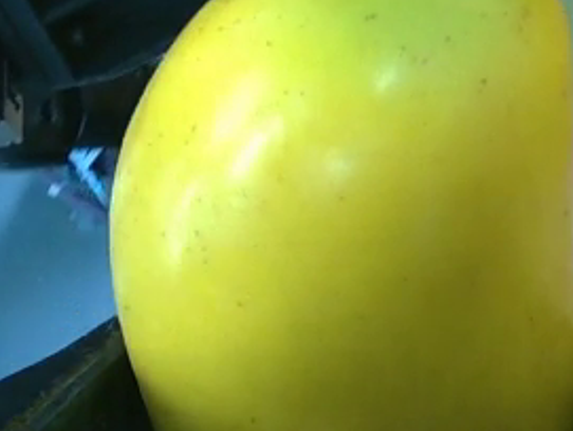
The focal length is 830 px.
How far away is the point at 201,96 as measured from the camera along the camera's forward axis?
0.326 ft

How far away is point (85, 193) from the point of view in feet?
2.11

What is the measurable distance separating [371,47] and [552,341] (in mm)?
46

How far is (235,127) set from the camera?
0.10 m

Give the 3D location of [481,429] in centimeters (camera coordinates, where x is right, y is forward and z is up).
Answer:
(2.5, 10.4, -2.8)

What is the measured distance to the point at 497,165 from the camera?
0.308 feet

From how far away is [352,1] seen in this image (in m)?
0.10

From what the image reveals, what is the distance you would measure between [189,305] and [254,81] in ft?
0.09

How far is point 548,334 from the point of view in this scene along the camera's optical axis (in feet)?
0.34

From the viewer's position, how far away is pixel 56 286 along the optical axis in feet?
2.23

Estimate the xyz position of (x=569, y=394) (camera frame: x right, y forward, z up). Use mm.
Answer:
(39, 110, -25)

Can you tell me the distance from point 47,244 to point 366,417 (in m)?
0.61

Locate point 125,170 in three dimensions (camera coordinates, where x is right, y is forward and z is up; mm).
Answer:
(-20, 111, 6)

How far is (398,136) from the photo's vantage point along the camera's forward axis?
0.09 metres

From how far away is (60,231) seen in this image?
2.197 feet

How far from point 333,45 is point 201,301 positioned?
0.03m

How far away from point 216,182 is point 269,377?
2.4 centimetres

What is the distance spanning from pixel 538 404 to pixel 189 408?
4.6cm
